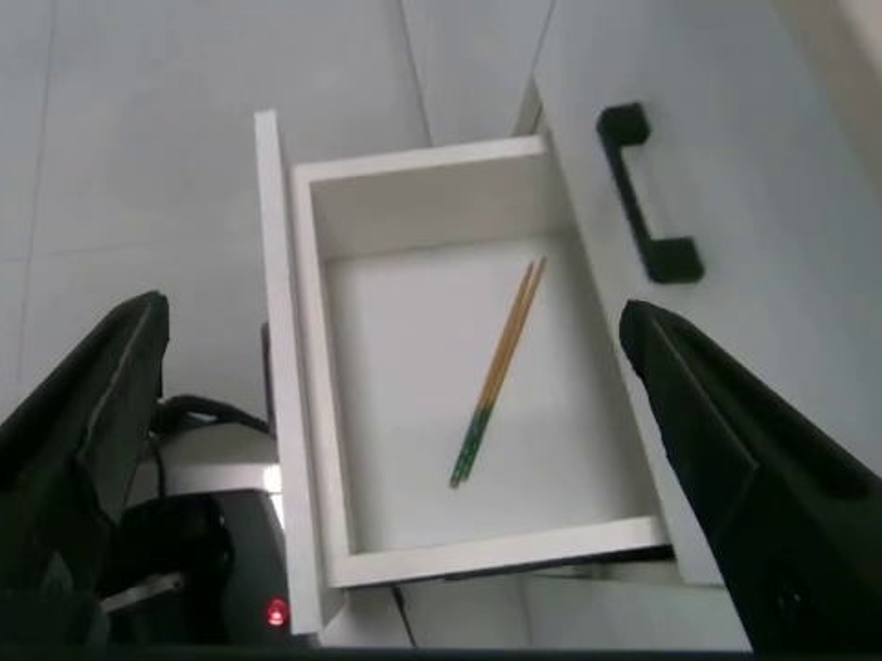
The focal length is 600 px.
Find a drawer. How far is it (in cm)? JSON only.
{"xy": [407, 232], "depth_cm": 54.2}
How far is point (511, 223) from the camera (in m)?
0.54
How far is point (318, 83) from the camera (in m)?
1.10
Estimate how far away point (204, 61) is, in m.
1.16
